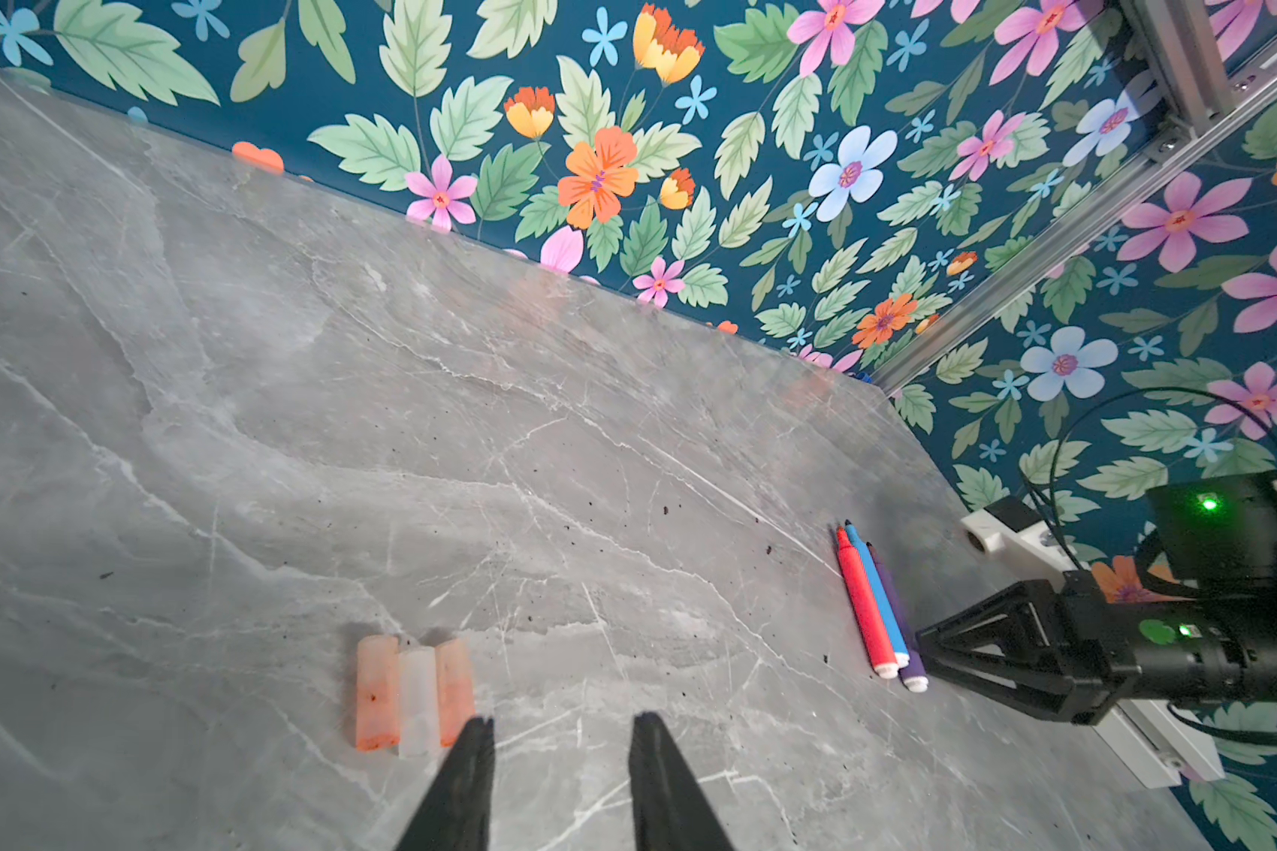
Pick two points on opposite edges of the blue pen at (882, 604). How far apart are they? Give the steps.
True size ≈ 12.0 cm
Edge pixels: (850, 520), (906, 665)
Apparent size = √((906 - 850)² + (665 - 520)²) = 155 px
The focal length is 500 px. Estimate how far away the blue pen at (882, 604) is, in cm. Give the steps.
Distance = focal length × true size / apparent size = 500 × 12.0 / 155 = 38.7 cm
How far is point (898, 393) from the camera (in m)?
0.794
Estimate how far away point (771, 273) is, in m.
0.583
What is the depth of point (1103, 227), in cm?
61.2
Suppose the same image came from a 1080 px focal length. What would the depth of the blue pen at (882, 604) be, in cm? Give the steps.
Distance = focal length × true size / apparent size = 1080 × 12.0 / 155 = 83.6 cm
